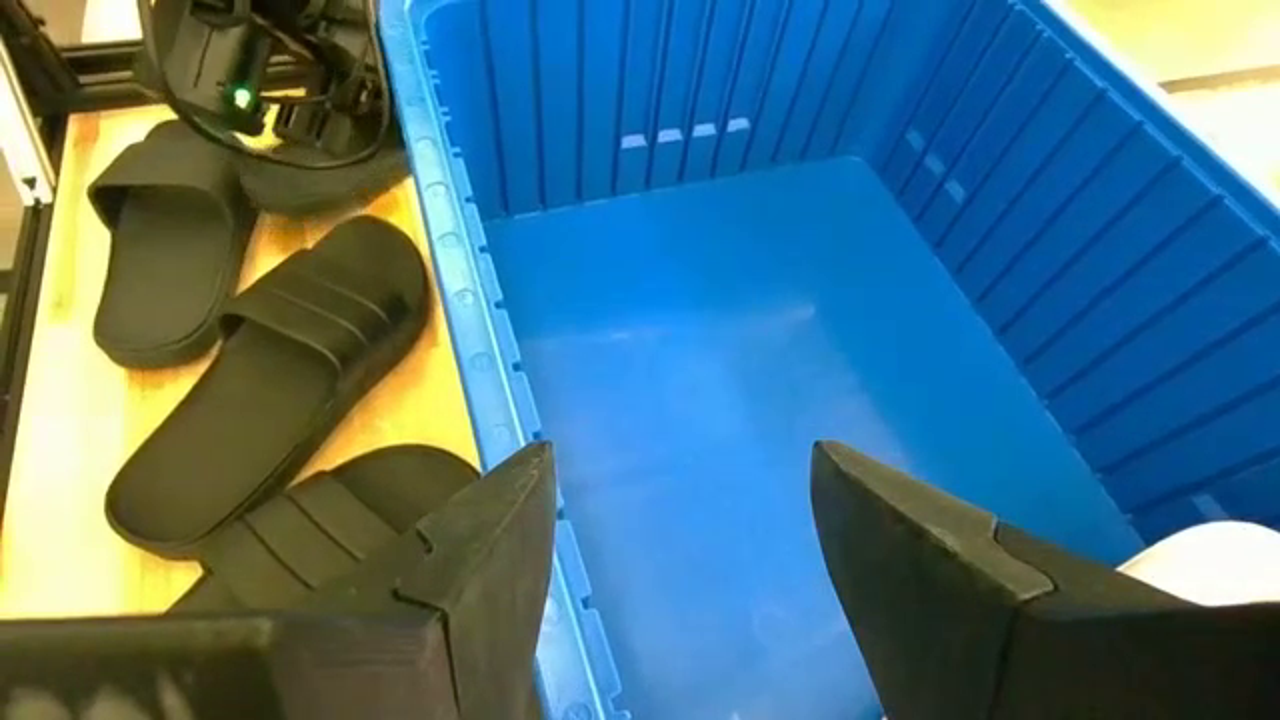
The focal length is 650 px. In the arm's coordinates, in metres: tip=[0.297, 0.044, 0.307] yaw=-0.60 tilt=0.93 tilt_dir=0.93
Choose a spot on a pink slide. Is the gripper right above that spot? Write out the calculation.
Pink slide: pixel (1221, 551)
Where the gripper would land: (623, 679)
Error right in the image ~ 0.298 m
Error up in the image ~ 0.050 m
Image right, in the arm's axes = (cos(yaw), sin(yaw)) = (cos(-0.60), sin(-0.60)) = (0.825, -0.565)
Image up, in the arm's axes = (-sin(yaw), cos(yaw)) = (0.565, 0.825)
Move = error right * image right + error up * image up = 0.298 * (0.825, -0.565) + 0.050 * (0.565, 0.825) = (0.274, -0.127) m
Goal = tip + move = (0.297, 0.044) + (0.274, -0.127) = (0.571, -0.083) m
Distance to move = sqrt(0.274**2 + (-0.127)**2) = 0.302 m
Lined up (within 0.02 m)? 0.302 >= 0.02, so no
